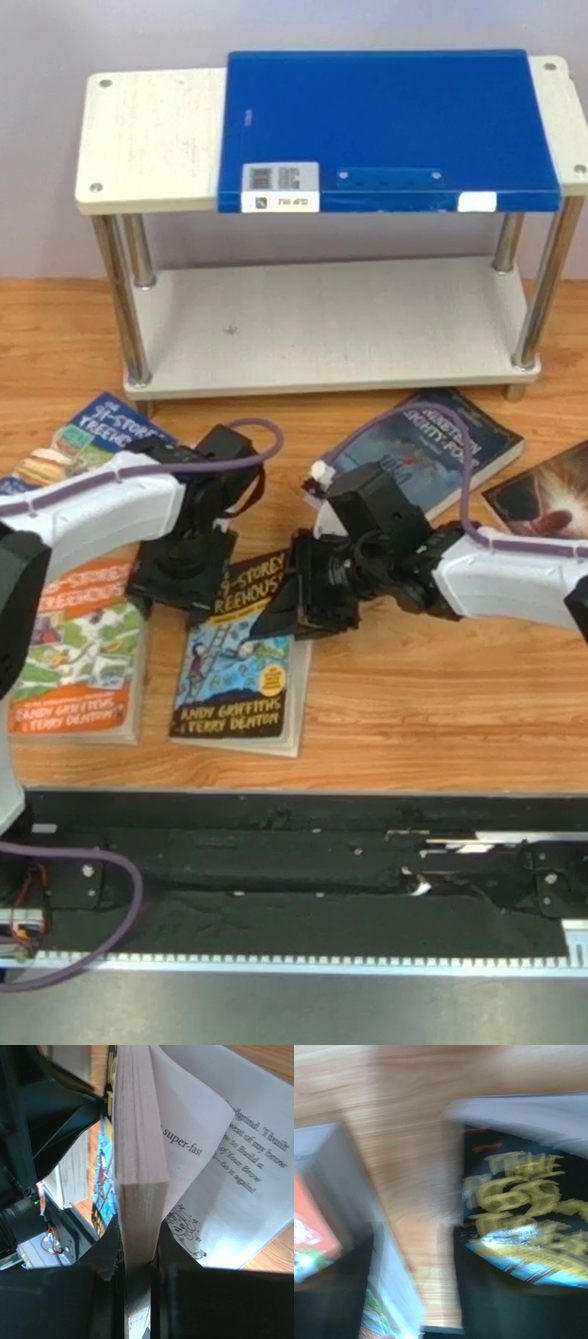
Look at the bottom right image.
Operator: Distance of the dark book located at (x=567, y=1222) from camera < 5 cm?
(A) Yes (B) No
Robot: (B)
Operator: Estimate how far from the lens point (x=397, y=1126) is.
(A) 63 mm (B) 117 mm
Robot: (B)
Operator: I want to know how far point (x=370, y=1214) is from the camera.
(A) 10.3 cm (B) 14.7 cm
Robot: (B)
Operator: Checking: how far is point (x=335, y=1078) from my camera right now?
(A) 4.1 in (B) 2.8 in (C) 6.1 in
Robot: (A)
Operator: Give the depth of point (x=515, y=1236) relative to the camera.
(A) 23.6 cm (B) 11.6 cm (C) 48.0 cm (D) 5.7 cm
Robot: (B)
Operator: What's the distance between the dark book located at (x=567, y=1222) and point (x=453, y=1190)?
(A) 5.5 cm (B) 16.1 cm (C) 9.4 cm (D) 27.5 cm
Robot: (A)
